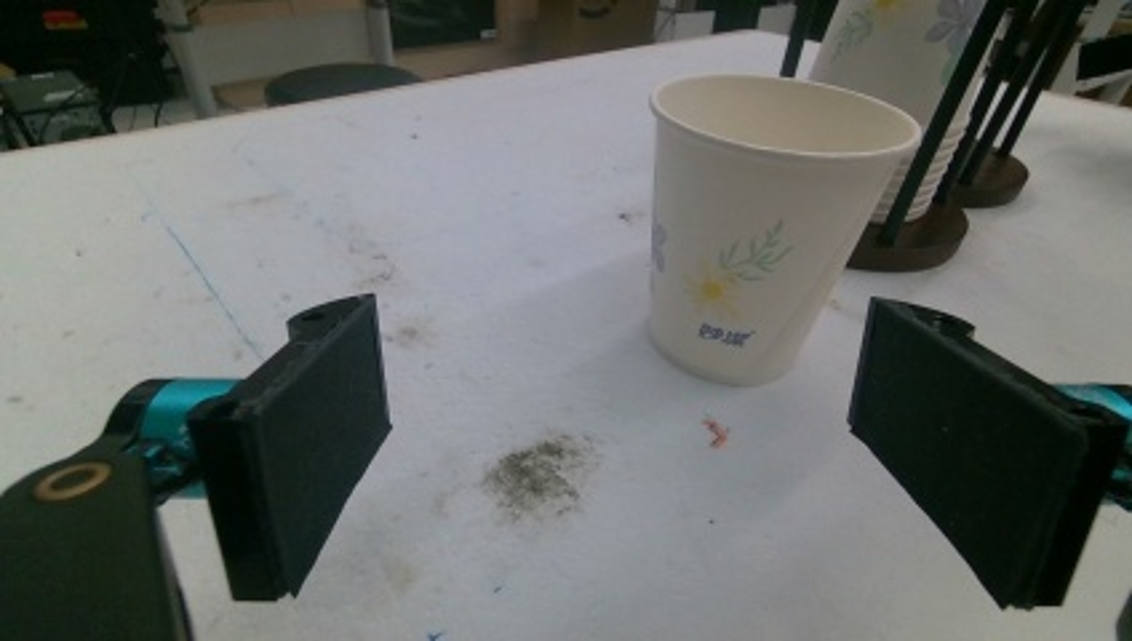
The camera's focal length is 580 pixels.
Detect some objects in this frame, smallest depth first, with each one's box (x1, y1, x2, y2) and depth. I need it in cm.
white paper cup: [649, 75, 921, 385]; 14.3 cm
white paper cup: [809, 0, 982, 126]; 22.4 cm
cardboard box: [214, 77, 270, 112]; 165.3 cm

